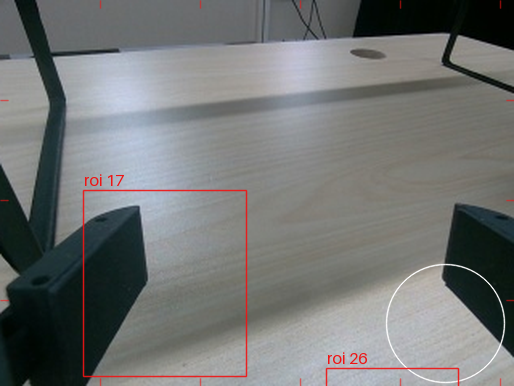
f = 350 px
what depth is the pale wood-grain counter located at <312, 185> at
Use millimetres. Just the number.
275
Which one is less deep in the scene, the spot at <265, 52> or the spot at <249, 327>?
spot at <249, 327>
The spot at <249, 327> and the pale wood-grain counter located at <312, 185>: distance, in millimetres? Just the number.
134
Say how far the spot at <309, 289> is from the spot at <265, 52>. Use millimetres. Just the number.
493
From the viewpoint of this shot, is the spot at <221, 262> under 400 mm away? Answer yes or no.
yes
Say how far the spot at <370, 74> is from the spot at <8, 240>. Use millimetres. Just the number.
495
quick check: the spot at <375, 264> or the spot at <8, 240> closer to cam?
spot at <8, 240>
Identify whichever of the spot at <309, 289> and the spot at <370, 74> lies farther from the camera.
spot at <370, 74>
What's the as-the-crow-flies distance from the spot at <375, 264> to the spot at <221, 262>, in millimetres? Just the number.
93
